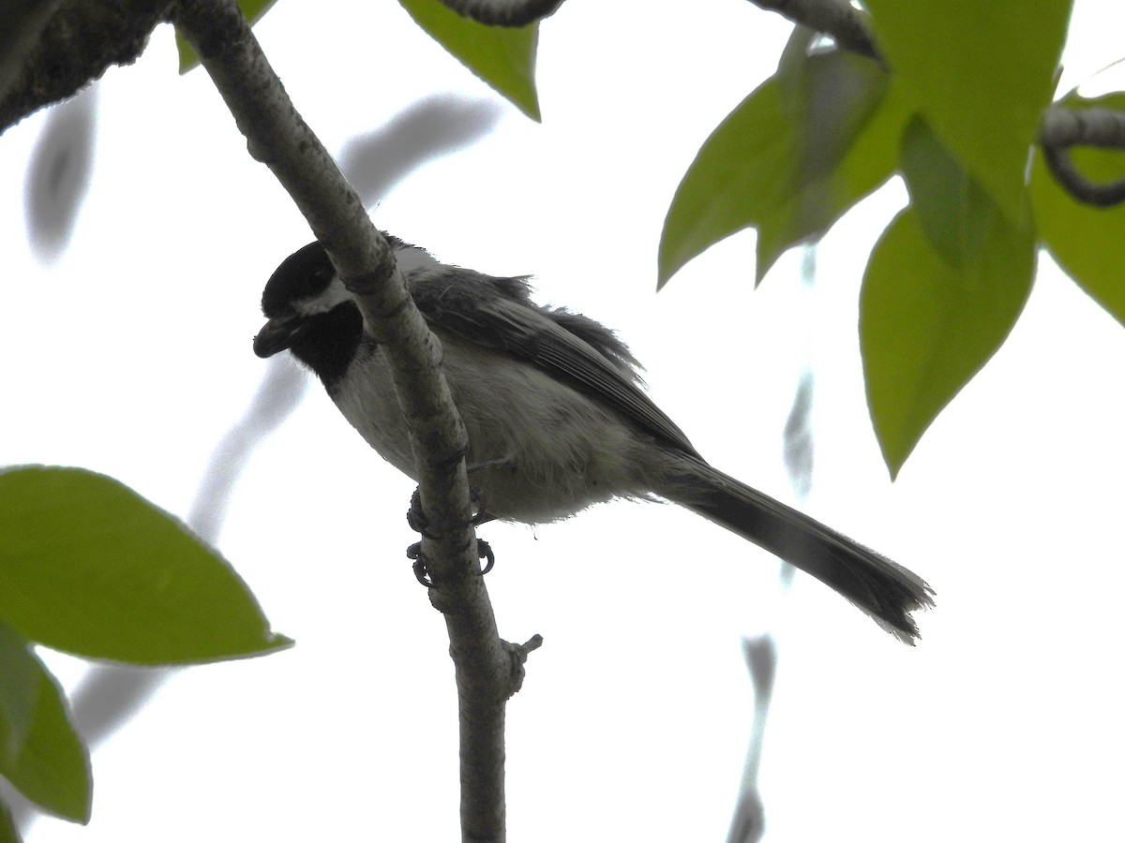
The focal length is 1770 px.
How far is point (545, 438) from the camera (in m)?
0.29
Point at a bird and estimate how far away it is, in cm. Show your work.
Position in the image: (551, 414)
Endpoints: (270, 279), (928, 605)
Span in the image = √((928 − 270)² + (605 − 279)²) = 734 px
True span ≈ 12.5 cm
Depth = focal length × true span / span in the image = 1770 × 12.5 / 734 = 30.1 cm
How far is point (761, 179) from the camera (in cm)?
16.8
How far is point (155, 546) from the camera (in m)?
0.15
